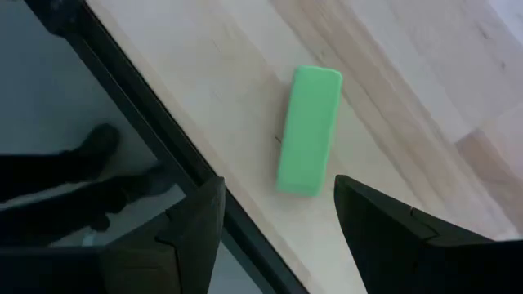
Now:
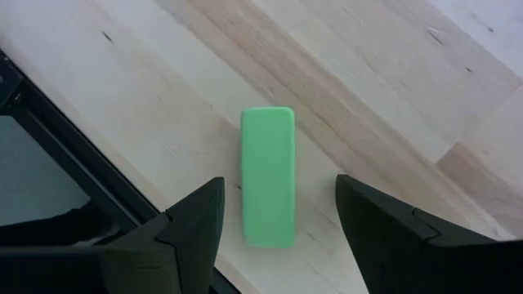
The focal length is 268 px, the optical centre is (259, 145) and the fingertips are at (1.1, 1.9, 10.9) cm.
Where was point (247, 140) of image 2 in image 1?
[295, 97]
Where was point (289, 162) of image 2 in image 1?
[330, 122]
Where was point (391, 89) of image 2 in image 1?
[430, 71]
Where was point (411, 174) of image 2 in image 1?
[431, 149]
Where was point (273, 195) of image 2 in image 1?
[310, 149]
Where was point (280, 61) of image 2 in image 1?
[336, 29]
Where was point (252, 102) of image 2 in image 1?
[303, 62]
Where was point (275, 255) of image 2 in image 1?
[299, 202]
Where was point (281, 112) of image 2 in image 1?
[332, 75]
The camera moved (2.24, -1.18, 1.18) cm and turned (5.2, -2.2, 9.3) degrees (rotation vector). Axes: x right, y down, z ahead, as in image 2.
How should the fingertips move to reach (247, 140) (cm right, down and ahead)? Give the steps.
In image 1: (295, 97)
Lens distortion: small
Without the rotation = (295, 97) rotated by (-5.2, 2.2, -9.3) degrees = (299, 116)
Shift in x = 299 - 247 = 52 px
Pixels from centre = 299 - 259 = 40 px
Depth = (focal length * move right - pixels from centre * move ahead) / shift = (268 * 2.24 - 40 * 1.18) / 52 = (600.32 - 47.2) / 52 = 553.12 / 52 = 10.6 cm
Right of the camera = (x - centre x) * depth / focal length = (247 - 259) * 10.6 / 268 = -0.5 cm
Down from the camera = (y - centre y) * depth / focal length = (140 - 145) * 10.6 / 268 = -0.2 cm
Offset = (right, down, depth) - fingertips = (-0.5, -0.2, 10.6) - (1.1, 1.9, 10.9) = (-1.6, -2.1, -0.3) cm
Would closing now pinch that exact spot? no
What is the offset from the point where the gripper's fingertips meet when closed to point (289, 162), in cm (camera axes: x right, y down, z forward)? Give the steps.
In image 1: (330, 122)
Lens distortion: small
Without the rotation = (330, 122) rotated by (-5.2, 2.2, -9.3) degrees = (338, 134)
Shift in x = 338 - 289 = 49 px
Pixels from centre = 338 - 259 = 79 px
Depth = (focal length * move right - pixels from centre * move ahead) / shift = (268 * 2.24 - 79 * 1.18) / 49 = (600.32 - 93.22) / 49 = 507.1 / 49 = 10.3 cm
Right of the camera = (x - centre x) * depth / focal length = (289 - 259) * 10.3 / 268 = 1.2 cm
Down from the camera = (y - centre y) * depth / focal length = (162 - 145) * 10.3 / 268 = 0.7 cm
Offset = (right, down, depth) - fingertips = (1.2, 0.7, 10.3) - (1.1, 1.9, 10.9) = (0.1, -1.2, -0.6) cm
Would closing now pinch that exact spot? maybe
